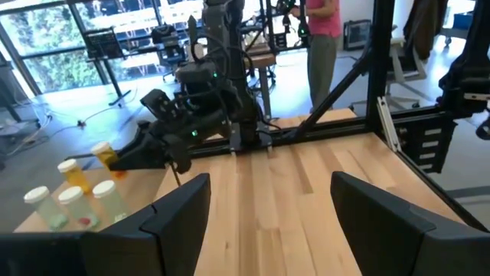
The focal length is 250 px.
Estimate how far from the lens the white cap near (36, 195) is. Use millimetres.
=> 326
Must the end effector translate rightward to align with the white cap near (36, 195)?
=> nope
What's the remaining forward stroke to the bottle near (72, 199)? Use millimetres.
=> 172
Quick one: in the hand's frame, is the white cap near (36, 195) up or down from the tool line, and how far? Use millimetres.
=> 124 down
